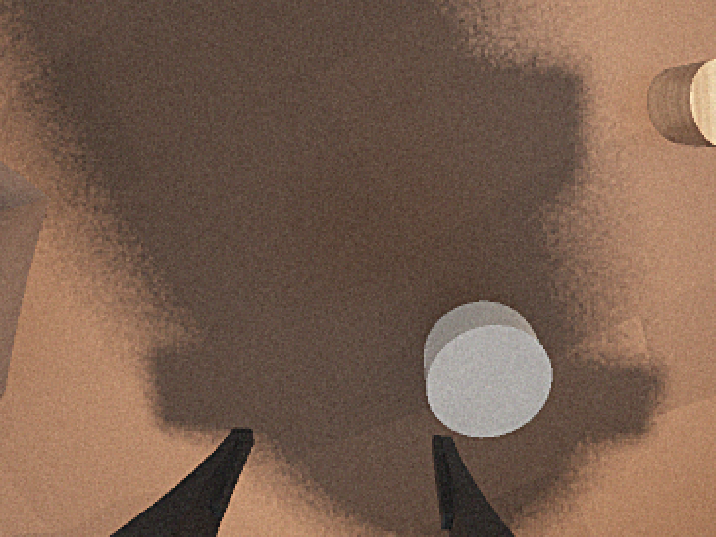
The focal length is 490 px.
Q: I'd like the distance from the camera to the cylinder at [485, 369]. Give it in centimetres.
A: 13.9 cm.
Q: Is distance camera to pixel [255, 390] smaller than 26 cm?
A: Yes.
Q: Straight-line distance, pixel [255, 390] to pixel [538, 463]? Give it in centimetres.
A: 11.2 cm.
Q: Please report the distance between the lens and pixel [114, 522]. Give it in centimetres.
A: 20.2 cm.
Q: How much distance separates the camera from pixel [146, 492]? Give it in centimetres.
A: 19.3 cm.
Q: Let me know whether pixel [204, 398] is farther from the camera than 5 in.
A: Yes.
